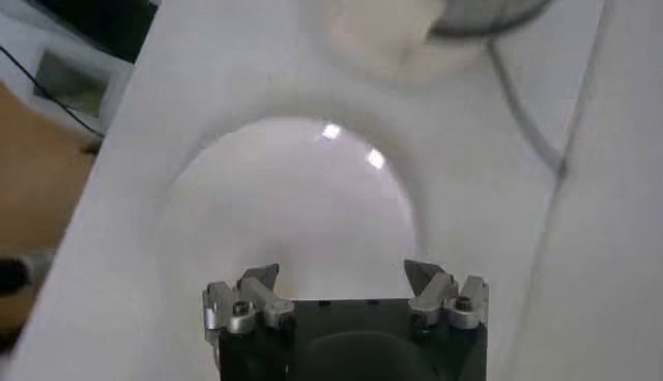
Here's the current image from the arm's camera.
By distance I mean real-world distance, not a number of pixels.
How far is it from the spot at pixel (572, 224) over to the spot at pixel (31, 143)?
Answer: 1396 mm
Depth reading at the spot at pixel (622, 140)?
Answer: 508 mm
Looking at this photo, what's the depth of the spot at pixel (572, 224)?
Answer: 494 mm
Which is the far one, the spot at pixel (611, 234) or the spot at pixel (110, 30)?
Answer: the spot at pixel (110, 30)
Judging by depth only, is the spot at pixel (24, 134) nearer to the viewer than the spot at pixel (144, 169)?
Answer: no
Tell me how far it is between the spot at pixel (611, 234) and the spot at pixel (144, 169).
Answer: 656 mm
